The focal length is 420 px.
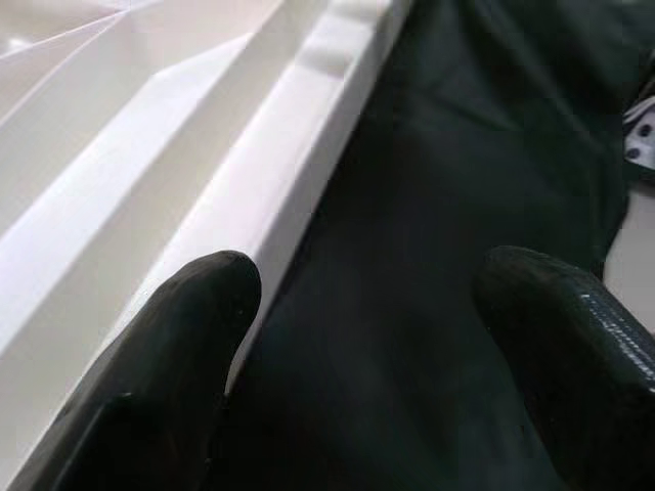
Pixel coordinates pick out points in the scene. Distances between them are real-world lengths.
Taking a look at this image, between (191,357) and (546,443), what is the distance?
0.201 feet

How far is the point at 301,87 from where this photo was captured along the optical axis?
0.184m

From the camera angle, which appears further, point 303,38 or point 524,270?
point 303,38

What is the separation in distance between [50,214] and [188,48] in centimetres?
10.2

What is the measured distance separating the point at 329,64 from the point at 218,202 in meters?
0.086

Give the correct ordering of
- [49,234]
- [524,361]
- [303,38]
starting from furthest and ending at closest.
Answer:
[303,38], [49,234], [524,361]

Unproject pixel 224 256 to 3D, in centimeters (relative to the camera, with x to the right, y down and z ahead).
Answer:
(-2.4, 0.3, 9.2)

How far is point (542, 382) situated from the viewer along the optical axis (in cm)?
7.4

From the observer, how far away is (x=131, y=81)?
17.7cm

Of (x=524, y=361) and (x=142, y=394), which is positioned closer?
(x=142, y=394)

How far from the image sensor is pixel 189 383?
2.48 inches

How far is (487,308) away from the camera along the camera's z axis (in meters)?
0.093

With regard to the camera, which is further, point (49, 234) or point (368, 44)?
point (368, 44)

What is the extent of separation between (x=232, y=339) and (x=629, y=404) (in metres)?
0.066

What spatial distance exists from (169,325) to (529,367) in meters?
0.065

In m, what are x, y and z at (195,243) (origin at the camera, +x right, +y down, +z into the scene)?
(-0.046, 0.000, 0.140)

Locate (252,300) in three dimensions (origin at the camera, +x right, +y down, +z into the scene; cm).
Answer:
(-1.9, 1.3, 9.8)

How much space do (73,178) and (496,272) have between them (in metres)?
0.142

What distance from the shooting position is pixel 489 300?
3.62 inches

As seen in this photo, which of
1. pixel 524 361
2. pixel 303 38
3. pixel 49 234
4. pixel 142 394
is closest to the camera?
pixel 142 394

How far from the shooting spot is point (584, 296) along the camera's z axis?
0.066 meters

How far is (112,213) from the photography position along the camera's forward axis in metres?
0.132

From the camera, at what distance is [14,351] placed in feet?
0.343
